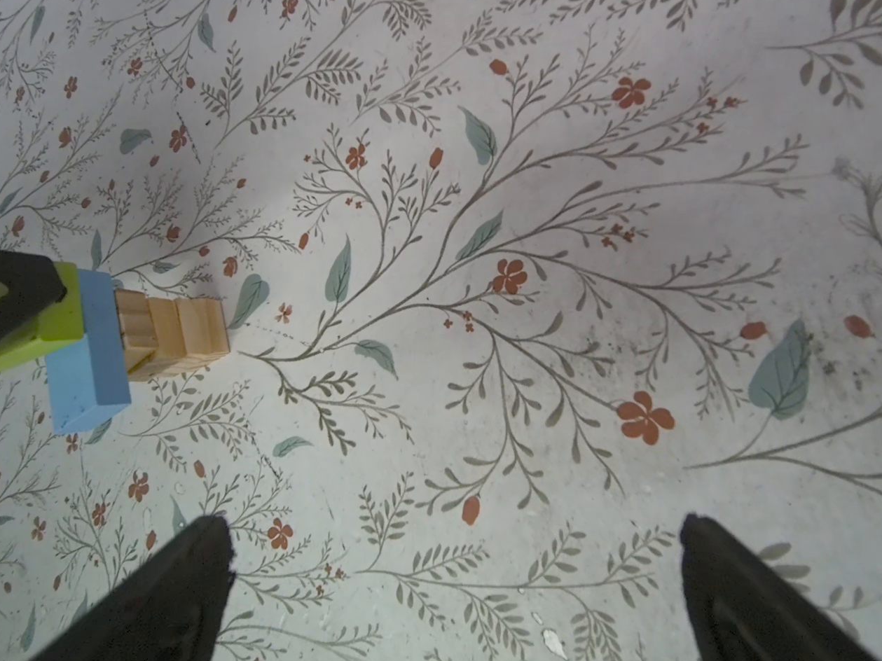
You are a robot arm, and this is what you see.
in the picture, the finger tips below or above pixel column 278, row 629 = above
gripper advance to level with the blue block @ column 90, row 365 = 0.098 m
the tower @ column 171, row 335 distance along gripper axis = 0.134 m
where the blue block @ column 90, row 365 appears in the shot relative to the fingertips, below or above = above
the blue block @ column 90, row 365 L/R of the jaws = left
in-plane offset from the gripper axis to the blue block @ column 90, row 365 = 0.149 m to the left; 0.030 m down
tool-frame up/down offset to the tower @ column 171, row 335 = 0.040 m down
